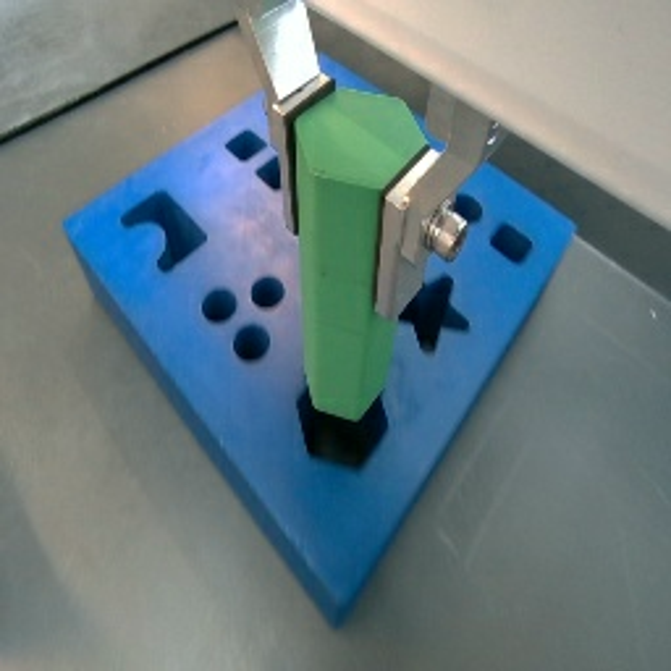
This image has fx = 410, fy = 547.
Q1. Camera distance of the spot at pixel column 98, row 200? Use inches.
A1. Maybe 9.8 inches.

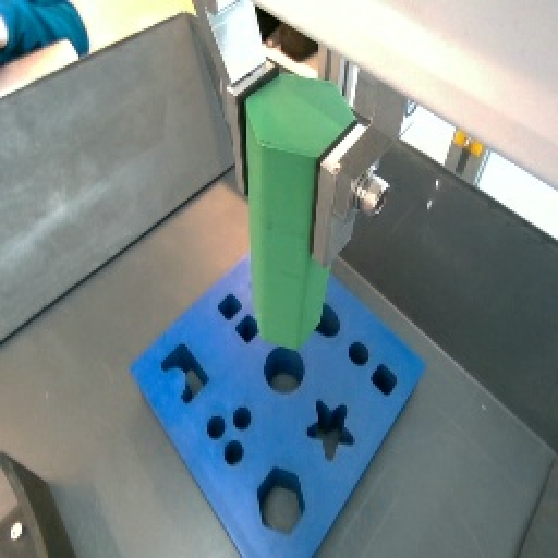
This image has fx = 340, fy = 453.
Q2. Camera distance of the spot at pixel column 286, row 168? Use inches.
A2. Maybe 4.5 inches.

